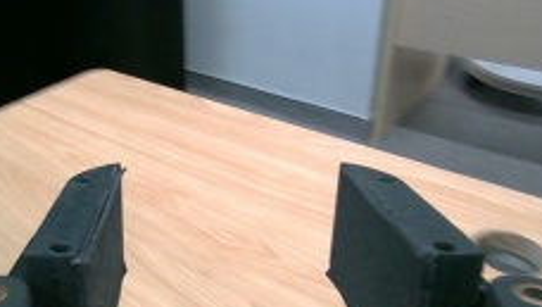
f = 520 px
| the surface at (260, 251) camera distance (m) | 0.39 |
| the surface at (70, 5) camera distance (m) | 1.66 |
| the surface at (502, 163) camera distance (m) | 1.59 |
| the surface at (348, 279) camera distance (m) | 0.10 |
